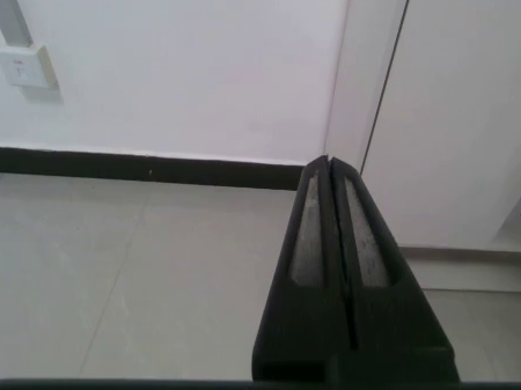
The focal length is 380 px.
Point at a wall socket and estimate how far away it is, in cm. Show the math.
Location: (19, 67)
Edges: (26, 46), (26, 87)
Size in the image = 87 - 46 = 41 px
True size ~ 8.0 cm
Depth = focal length * true size / size in the image = 380 * 8.0 / 41 = 74.1 cm
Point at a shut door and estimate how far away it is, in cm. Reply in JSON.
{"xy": [508, 89], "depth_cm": 48.8}
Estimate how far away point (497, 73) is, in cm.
47.1
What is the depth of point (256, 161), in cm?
91.3
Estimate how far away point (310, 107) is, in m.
0.82
